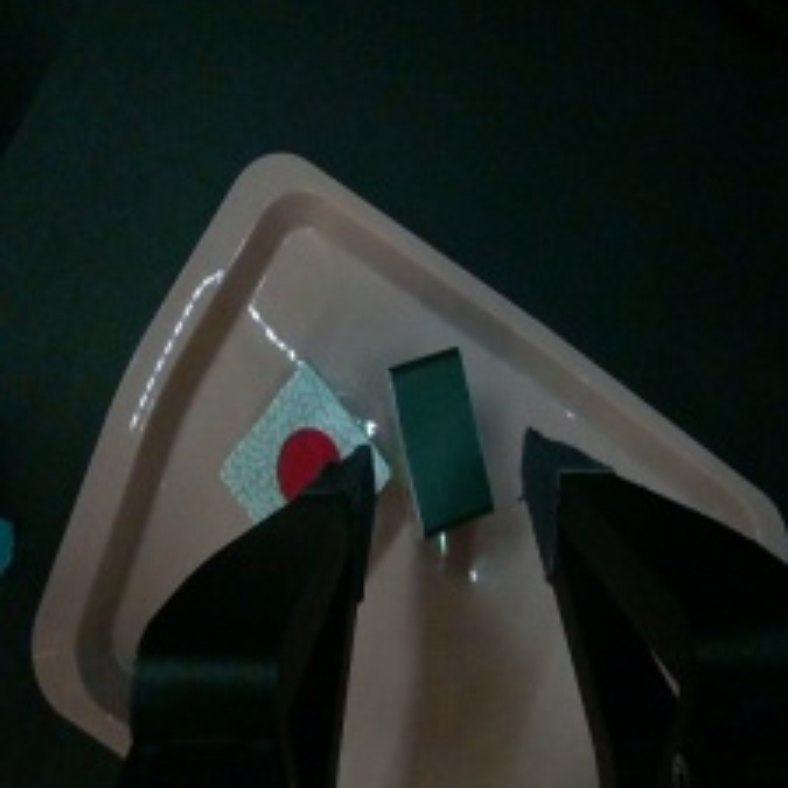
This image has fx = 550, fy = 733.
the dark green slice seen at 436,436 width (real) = 0.8 inches
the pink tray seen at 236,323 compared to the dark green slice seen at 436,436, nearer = the dark green slice
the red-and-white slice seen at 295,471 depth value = 6.3 inches
